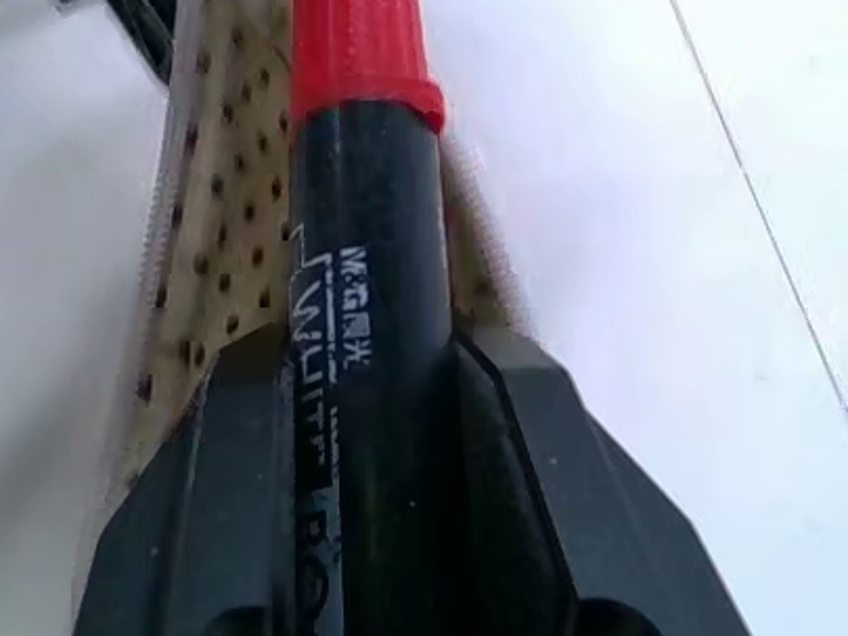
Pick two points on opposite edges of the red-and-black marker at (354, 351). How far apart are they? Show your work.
Physical span ≈ 1.7 cm
Edge pixels: (291, 353), (450, 350)
Span in pixels = √((450 − 291)² + (353 − 350)²) = 159 px
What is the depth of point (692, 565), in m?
0.06
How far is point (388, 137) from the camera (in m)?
0.10
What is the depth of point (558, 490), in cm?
6.4
